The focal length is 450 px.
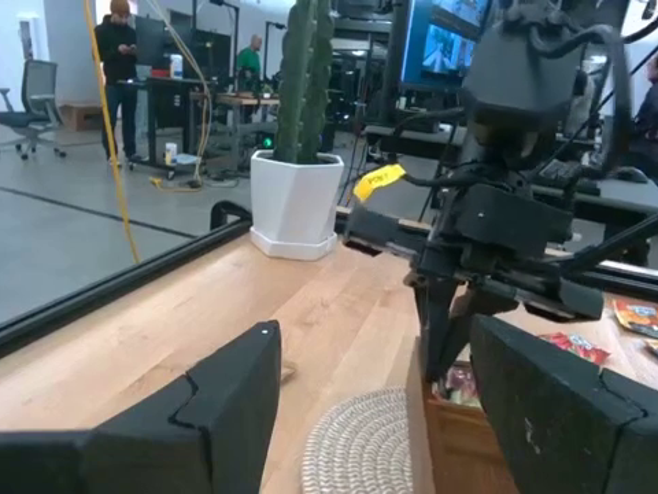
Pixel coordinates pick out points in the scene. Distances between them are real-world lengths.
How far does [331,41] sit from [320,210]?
0.223m

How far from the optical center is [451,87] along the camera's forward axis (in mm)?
1416

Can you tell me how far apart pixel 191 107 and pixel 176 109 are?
0.202 m

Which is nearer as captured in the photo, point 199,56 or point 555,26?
point 555,26

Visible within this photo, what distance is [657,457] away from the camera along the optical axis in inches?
2.03

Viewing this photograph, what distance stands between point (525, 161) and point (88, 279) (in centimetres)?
238.9

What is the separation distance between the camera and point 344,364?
411mm

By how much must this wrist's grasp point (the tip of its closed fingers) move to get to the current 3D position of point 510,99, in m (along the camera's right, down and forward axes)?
(0.094, -0.105, 0.147)

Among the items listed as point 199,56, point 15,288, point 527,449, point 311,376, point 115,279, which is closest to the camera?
point 527,449

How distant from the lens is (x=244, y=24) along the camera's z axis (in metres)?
4.433

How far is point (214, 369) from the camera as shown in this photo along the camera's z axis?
7.6 centimetres

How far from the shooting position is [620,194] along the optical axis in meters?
1.080

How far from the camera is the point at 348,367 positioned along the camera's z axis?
40.6cm

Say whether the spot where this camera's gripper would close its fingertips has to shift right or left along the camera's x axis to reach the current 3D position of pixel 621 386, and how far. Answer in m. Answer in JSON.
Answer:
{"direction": "right", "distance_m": 0.034}

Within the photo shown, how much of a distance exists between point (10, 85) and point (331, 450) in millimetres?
6306

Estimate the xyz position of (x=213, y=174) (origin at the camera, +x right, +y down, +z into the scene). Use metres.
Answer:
(-1.183, -0.734, 4.548)

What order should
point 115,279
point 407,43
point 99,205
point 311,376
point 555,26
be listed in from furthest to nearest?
point 99,205 → point 407,43 → point 115,279 → point 311,376 → point 555,26

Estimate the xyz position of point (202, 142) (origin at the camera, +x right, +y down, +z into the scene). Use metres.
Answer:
(-1.302, -1.076, 4.570)

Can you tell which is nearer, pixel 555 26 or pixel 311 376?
pixel 555 26

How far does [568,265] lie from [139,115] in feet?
15.542

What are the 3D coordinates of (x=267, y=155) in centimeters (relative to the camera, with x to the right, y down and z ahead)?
(-8.7, -13.0, 63.7)

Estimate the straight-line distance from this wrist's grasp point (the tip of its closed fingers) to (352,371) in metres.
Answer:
0.305

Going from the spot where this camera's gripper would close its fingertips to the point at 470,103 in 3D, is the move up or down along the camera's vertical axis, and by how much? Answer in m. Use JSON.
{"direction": "up", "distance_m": 0.108}

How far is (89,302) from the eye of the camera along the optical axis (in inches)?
17.51

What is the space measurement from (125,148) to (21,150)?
1.150 meters

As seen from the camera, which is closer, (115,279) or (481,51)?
(481,51)

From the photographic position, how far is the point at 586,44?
0.265 metres
